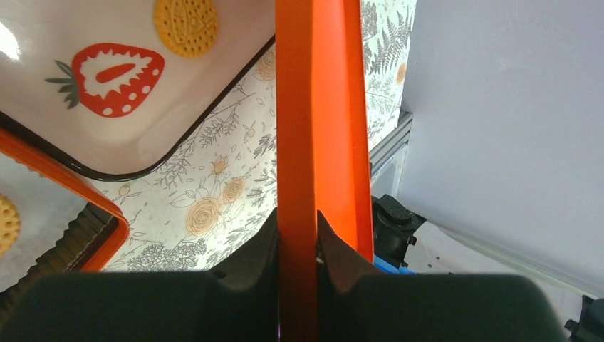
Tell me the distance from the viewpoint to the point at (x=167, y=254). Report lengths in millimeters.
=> 287
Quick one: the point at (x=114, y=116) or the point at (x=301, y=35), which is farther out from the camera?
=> point at (x=114, y=116)
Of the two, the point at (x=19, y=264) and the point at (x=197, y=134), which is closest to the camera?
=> point at (x=19, y=264)
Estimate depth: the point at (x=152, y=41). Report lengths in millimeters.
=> 207
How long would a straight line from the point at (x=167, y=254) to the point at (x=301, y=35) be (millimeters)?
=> 252
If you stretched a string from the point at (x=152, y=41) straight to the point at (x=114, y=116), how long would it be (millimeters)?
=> 57
